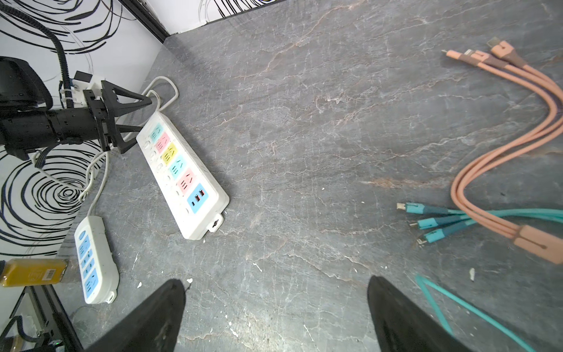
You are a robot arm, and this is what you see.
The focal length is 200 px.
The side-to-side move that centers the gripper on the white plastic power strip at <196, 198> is eleven centimetres left.
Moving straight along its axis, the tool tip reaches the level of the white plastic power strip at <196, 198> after nineteen centimetres.
